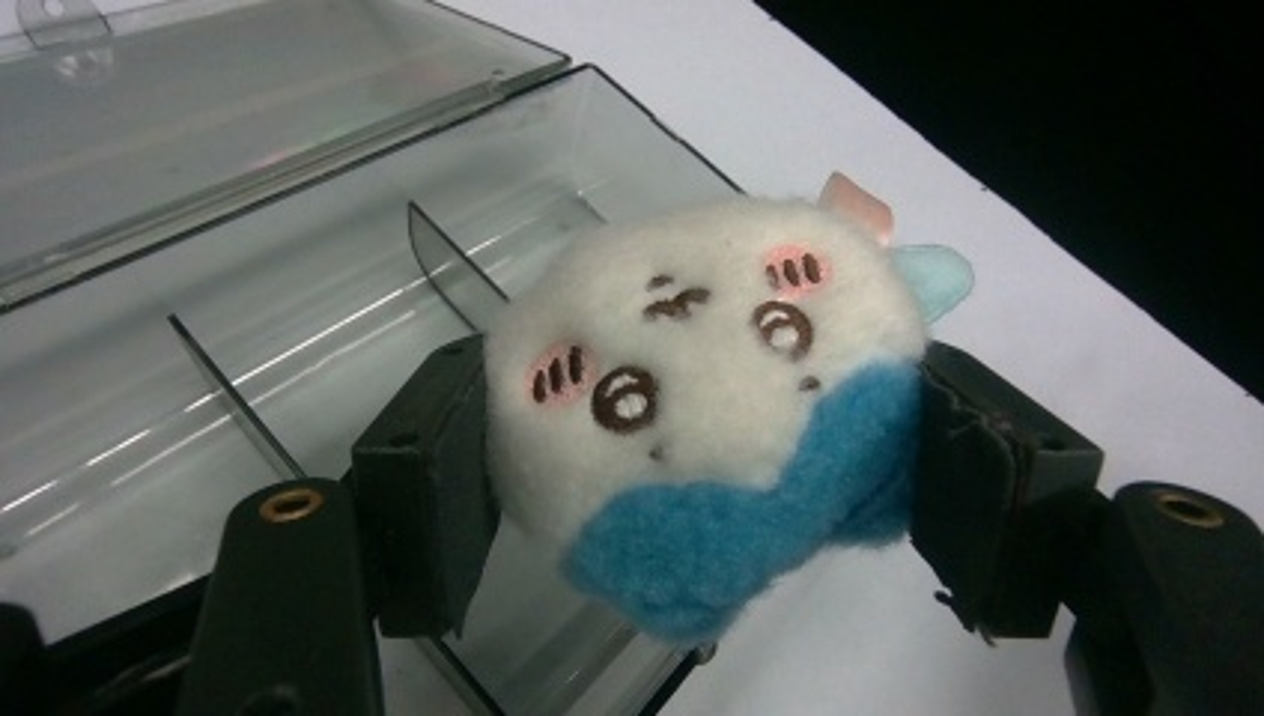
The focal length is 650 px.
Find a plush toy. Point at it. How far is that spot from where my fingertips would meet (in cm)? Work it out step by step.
Where the fingertips would meet: pixel (687, 401), depth ≈ 11.4 cm
Plush toy: pixel (716, 425), depth ≈ 6.6 cm
Ahead = object depth − fingertip depth = 6.6 − 11.4 = -4.8 cm
Right of the fingertips ≈ -0.1 cm
Down from the fingertips ≈ -0.1 cm
Distance = √(ahead² + right² + down²) = √((-4.8)² + (-0.1)² + (-0.1)²) = 4.8 cm
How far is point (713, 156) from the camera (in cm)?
24.6
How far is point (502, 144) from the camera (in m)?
0.177
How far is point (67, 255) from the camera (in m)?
0.116
